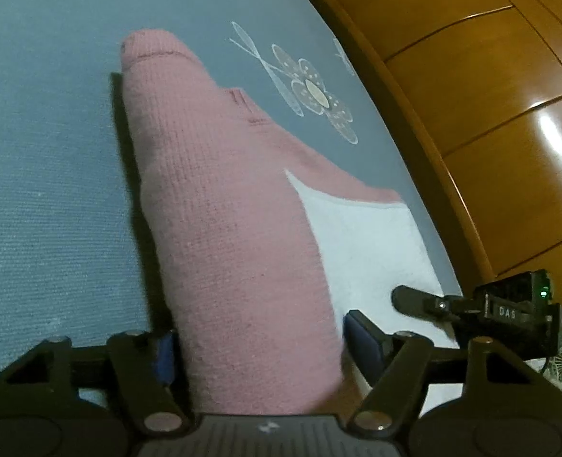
the blue flowered bedsheet at pixel column 8, row 148 depth from viewpoint - 0.106 meters
the glossy wooden headboard at pixel column 487, row 100 depth from viewpoint - 0.612 meters
the spot at column 435, row 248 depth from viewpoint - 0.564 meters
the spot at column 0, row 266 depth from viewpoint - 0.090 meters
